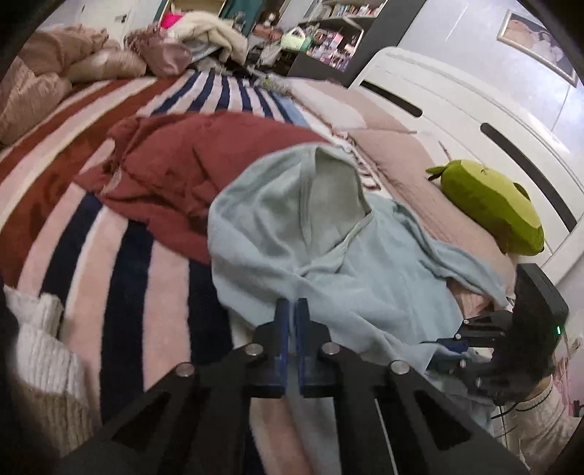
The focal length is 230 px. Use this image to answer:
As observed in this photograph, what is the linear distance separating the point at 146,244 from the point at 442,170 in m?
0.646

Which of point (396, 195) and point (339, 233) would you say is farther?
point (396, 195)

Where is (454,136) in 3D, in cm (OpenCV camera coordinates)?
(67.1, -45.0, 64.4)

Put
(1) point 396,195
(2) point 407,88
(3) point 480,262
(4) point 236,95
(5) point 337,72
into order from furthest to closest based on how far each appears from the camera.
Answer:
(5) point 337,72
(2) point 407,88
(4) point 236,95
(1) point 396,195
(3) point 480,262

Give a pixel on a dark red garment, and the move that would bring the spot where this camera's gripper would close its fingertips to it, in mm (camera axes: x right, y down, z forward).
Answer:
[182,171], offset (-98, -103, 48)

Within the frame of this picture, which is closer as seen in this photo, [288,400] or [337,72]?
[288,400]

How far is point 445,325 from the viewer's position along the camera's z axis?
25.0 cm

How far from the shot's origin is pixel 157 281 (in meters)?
0.153

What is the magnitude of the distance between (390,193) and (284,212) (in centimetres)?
43.1

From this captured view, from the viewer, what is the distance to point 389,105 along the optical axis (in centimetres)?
91.3

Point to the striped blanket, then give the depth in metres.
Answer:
(127, 255), 0.152 metres

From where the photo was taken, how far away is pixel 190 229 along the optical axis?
0.606 feet

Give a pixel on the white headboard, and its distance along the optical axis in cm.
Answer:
(456, 109), 61.5 cm

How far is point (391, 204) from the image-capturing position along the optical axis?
390 millimetres

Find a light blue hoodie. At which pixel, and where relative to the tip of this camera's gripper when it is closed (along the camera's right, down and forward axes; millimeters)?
(328, 255), offset (38, -26, 87)

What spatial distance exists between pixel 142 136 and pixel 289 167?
0.626ft

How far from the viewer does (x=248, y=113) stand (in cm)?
21.8

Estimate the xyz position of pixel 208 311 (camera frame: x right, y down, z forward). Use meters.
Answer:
(-0.062, 0.049, 0.158)

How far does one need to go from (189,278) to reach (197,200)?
6.7cm

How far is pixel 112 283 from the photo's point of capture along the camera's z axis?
0.431 feet

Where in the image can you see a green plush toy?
(492, 208)

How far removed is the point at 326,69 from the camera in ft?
3.471
